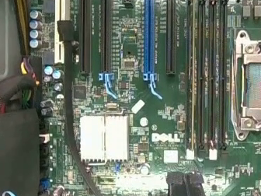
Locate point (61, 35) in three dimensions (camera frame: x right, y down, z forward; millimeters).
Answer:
(-60, -56, 276)

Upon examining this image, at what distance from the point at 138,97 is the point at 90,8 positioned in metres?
0.097

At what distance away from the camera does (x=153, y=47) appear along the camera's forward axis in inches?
11.10

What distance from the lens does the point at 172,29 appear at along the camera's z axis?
0.920ft

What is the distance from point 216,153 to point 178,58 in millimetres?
95

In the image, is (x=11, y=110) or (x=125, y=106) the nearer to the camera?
(x=11, y=110)

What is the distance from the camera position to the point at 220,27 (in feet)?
0.906

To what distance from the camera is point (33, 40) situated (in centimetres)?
29.5

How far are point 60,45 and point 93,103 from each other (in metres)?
0.063

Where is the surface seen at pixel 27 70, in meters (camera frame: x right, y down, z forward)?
(-0.086, -0.024, 0.267)

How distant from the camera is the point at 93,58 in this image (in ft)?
0.975

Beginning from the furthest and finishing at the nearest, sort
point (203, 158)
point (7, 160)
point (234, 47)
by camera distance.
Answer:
point (203, 158) → point (234, 47) → point (7, 160)

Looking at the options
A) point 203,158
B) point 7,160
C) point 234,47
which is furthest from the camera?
point 203,158

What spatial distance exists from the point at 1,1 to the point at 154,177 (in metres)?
0.207

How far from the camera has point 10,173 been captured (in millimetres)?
238

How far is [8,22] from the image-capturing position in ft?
0.916

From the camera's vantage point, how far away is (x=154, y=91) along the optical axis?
0.274m

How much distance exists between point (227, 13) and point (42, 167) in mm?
229

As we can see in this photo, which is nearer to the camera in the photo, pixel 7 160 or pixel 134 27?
pixel 7 160

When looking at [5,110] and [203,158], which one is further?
[203,158]

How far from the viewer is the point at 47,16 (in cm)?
29.9

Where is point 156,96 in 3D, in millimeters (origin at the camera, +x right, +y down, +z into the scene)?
(25, -2, 291)

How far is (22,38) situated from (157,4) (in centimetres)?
13.1
